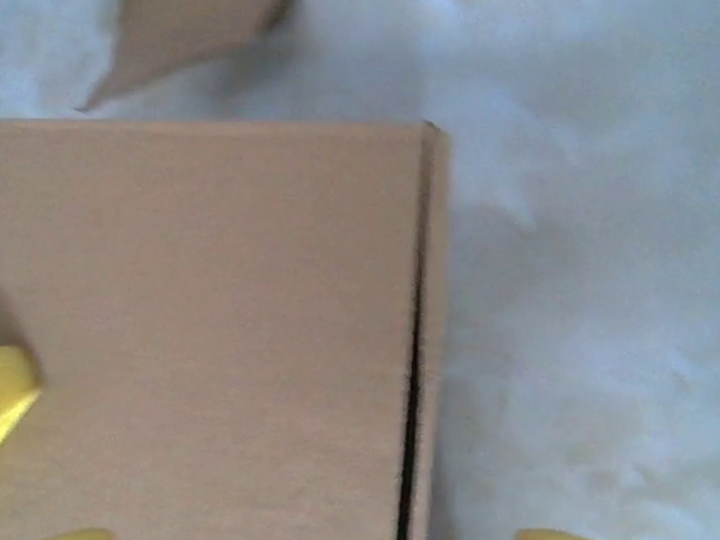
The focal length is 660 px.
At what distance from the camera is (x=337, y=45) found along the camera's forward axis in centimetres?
28.5

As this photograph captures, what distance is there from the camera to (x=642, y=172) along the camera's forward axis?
0.199 metres

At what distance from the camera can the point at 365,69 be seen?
0.273m

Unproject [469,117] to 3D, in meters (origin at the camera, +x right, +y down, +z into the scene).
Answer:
(0.038, -0.053, 0.239)

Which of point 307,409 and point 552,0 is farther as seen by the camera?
point 552,0

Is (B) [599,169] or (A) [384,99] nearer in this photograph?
(B) [599,169]

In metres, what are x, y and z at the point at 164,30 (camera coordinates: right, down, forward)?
(-0.110, -0.134, 0.369)

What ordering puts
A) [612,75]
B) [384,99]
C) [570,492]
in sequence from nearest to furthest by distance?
[570,492]
[612,75]
[384,99]

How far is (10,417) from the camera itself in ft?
0.575

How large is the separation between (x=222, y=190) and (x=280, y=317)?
0.131 ft

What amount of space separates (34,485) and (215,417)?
0.057m

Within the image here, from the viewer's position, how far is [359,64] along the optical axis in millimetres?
276

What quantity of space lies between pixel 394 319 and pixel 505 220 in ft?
0.227

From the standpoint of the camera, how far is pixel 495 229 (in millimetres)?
222

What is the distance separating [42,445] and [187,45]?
229mm

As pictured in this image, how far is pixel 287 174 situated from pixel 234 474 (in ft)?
0.271

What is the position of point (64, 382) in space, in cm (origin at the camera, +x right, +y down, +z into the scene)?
(-8.4, 3.2, 18.0)

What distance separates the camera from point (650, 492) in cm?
17.7

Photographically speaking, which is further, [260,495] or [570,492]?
[570,492]

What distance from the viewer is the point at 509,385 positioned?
8.14 inches

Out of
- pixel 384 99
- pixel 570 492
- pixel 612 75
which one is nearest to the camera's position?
pixel 570 492

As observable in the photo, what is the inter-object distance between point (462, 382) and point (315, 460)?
0.067 metres

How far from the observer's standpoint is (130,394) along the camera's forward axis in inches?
6.98
